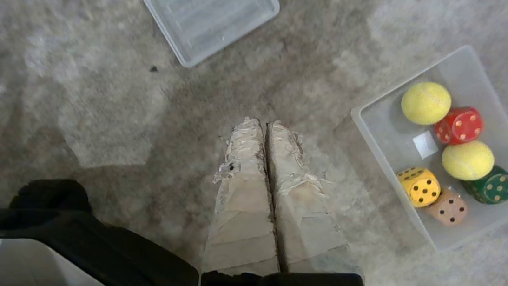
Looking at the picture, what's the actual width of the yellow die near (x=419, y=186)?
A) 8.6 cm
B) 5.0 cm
B
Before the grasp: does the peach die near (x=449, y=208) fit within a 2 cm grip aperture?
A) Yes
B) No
B
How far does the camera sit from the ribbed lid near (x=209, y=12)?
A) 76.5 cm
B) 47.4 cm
B
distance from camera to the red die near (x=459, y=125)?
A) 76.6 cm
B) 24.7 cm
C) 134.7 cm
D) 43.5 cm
D
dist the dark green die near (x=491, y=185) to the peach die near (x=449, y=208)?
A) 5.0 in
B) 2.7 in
B
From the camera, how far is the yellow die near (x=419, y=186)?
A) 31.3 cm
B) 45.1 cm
B
